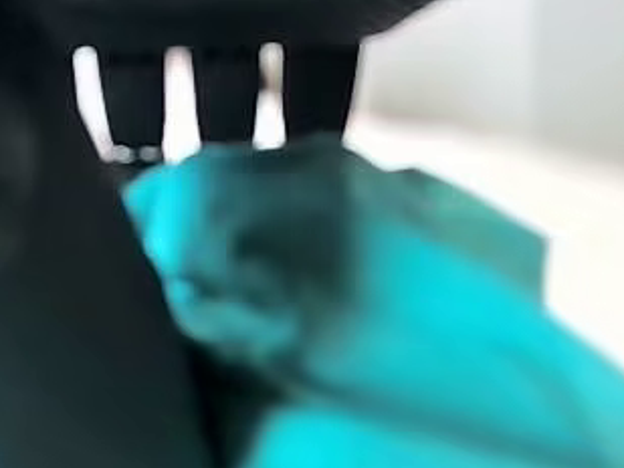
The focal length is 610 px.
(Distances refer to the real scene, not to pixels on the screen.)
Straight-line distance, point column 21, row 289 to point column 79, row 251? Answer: approx 0.8 cm
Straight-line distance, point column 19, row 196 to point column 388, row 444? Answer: approx 7.7 cm
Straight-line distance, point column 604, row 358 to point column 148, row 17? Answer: approx 10.8 cm
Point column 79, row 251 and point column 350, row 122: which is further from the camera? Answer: Looks like point column 350, row 122.
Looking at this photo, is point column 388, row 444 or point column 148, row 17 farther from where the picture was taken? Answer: Point column 388, row 444 lies farther out.
